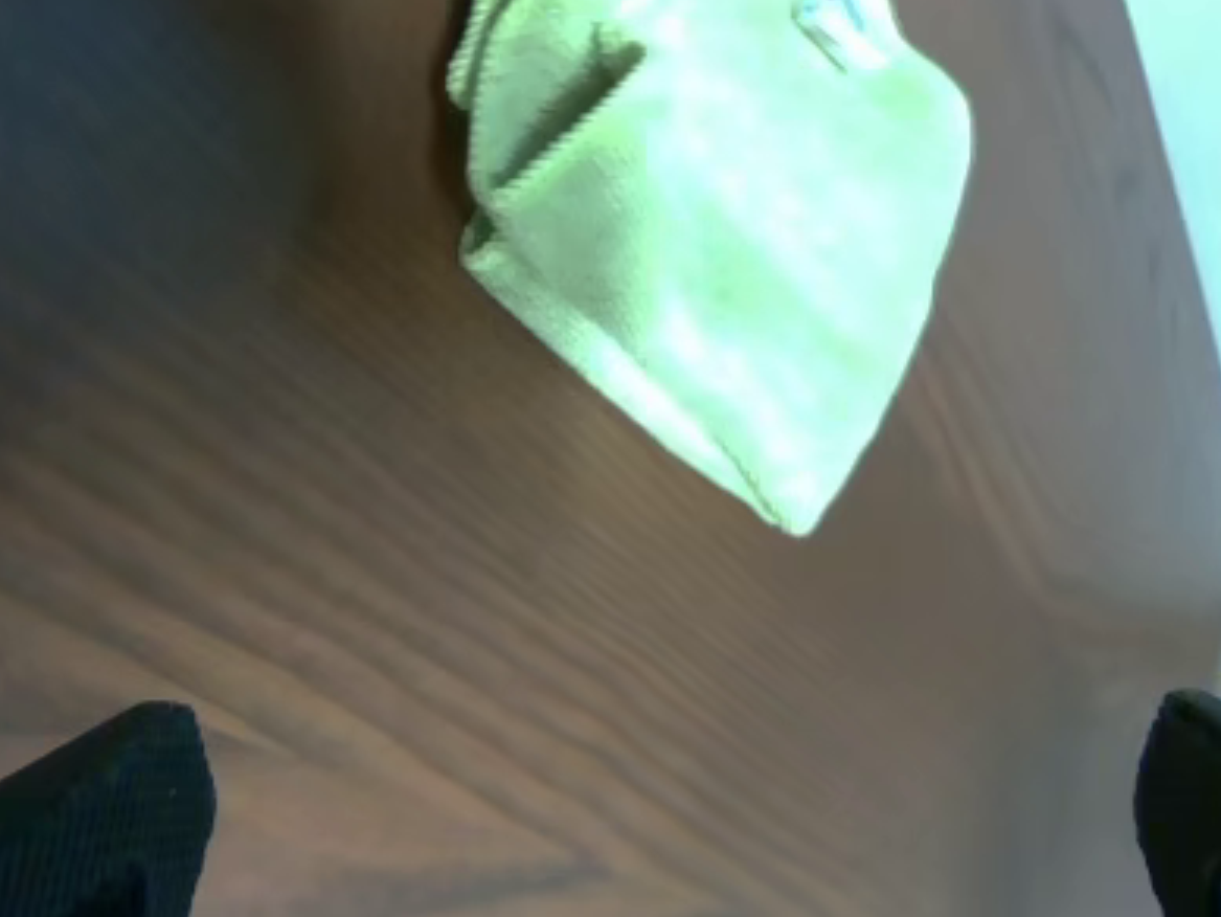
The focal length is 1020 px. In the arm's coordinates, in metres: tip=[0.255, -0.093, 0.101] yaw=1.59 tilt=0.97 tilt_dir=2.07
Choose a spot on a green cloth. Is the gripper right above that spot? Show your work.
Green cloth: pixel (720, 164)
Going straight down, the gripper lands at: (94, 560)
Error right in the image ≈ 0.113 m
Error up in the image ≈ 0.074 m
Image right, in the arm's axes = (cos(yaw), sin(yaw)) = (cos(1.59), sin(1.59)) = (-0.019, 1.000)
Image up, in the arm's axes = (-sin(yaw), cos(yaw)) = (-1.000, -0.019)
Move = error right × image right + error up × image up = 0.113 × (-0.019, 1.000) + 0.074 × (-1.000, -0.019) = (-0.076, 0.112) m
New position = tip + move = (0.255, -0.093) + (-0.076, 0.112) = (0.179, 0.019) m
Length of the move = √((-0.076)² + 0.112²) = 0.135 m
Lined up (within 0.02 m)? 0.135 ≥ 0.02, so no
